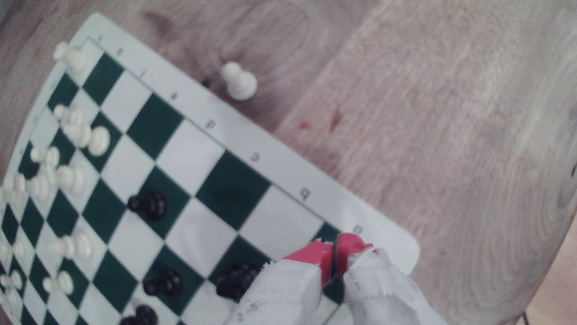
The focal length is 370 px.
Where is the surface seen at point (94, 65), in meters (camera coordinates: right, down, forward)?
(-0.168, -0.085, 0.242)

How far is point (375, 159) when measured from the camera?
21.0 centimetres

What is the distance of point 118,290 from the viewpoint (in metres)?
0.223

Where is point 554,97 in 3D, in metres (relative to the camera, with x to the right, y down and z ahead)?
(0.179, -0.052, 0.198)

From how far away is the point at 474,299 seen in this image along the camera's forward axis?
19.5 cm

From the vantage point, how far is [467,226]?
19.9 centimetres

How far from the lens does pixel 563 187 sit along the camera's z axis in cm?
19.2

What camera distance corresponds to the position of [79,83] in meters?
0.243

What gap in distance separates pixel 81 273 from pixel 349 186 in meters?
0.212

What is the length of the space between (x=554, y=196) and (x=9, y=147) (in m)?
0.475

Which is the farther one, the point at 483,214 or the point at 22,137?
the point at 22,137

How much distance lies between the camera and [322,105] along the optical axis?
0.713ft

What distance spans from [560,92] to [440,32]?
0.103 meters

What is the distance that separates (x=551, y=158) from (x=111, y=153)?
0.305 metres

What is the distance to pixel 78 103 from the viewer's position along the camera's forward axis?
9.47 inches

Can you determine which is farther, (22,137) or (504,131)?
(22,137)

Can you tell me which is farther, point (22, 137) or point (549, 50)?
point (22, 137)

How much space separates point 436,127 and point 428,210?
0.050 metres

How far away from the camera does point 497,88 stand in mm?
204

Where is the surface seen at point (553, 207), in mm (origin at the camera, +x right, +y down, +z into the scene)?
(168, 25, 192)

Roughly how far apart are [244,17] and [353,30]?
0.074 metres
